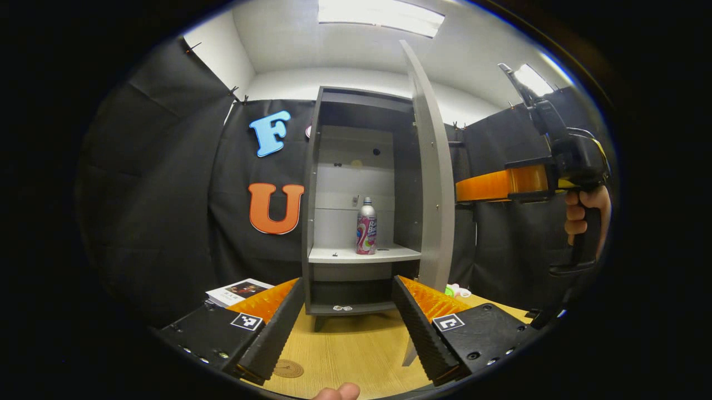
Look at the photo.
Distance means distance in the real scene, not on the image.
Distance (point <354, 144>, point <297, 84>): 125 cm
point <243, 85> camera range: 116 cm
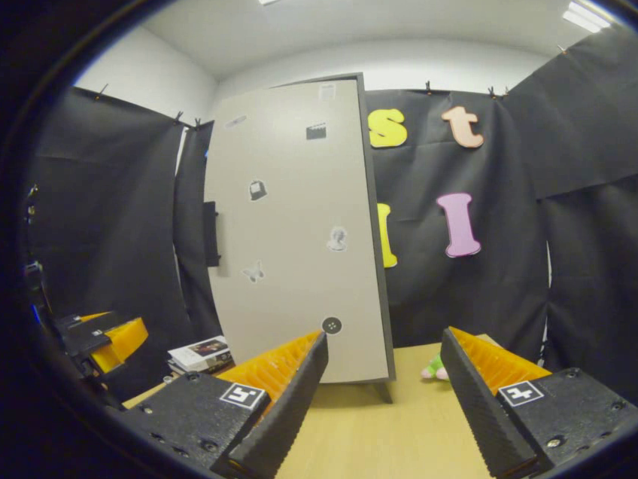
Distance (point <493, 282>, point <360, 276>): 80 cm
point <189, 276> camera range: 108 cm
